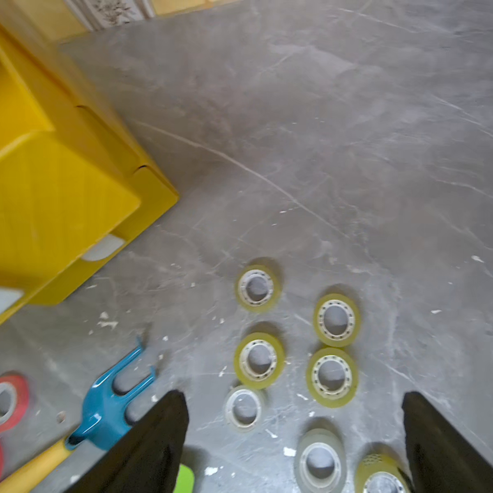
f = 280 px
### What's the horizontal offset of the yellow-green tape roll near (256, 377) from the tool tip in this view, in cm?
3.2cm left.

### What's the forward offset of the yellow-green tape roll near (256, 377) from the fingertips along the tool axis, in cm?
12.6cm.

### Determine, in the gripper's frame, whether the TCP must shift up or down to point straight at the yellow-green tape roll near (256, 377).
Down.

